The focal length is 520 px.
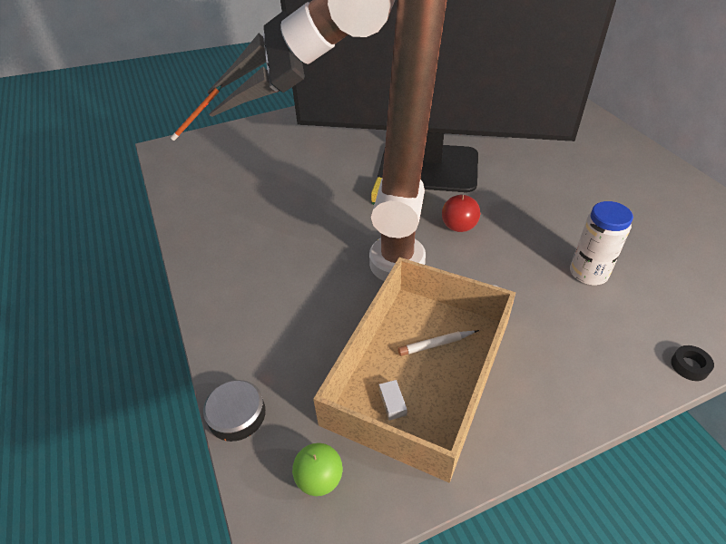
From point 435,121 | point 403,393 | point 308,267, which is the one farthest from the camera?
point 435,121

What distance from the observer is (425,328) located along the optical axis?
0.877 meters

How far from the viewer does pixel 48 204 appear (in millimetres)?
2150

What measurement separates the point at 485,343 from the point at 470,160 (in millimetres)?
509

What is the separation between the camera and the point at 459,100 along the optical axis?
1.069 m

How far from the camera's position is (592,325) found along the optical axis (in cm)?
87.5

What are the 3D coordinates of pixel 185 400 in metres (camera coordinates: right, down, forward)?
(-0.505, 0.365, 1.492)

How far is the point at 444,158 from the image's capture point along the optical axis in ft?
3.969

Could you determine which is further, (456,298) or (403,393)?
(456,298)

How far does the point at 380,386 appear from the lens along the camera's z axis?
780mm

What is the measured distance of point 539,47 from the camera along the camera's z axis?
0.969 meters

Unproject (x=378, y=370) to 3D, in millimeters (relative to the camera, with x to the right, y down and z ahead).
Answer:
(25, 155, 823)

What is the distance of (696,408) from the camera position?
1384mm

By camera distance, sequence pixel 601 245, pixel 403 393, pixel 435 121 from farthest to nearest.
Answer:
pixel 435 121 > pixel 601 245 > pixel 403 393

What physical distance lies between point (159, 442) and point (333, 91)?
101.3 centimetres

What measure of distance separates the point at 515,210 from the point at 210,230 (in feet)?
2.066

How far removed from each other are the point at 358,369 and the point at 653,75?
972mm

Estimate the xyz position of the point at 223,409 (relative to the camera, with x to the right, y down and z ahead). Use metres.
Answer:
(-0.199, 0.196, 0.748)

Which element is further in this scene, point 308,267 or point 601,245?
point 308,267

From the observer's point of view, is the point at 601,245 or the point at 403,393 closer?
the point at 403,393

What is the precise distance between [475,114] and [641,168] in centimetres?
41.0

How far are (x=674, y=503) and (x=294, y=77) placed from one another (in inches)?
50.71

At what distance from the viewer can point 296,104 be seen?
1.140 m
